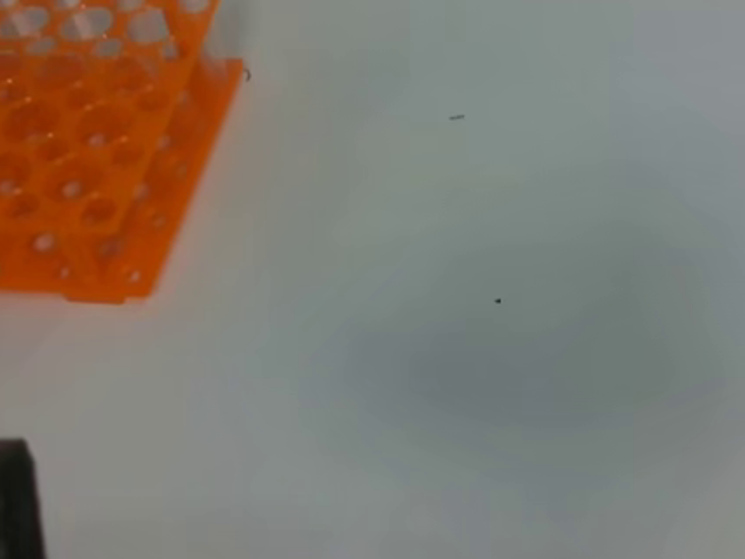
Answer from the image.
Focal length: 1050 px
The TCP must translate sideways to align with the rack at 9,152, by 19 cm to the left.
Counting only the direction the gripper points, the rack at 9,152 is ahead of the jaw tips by 37 cm.
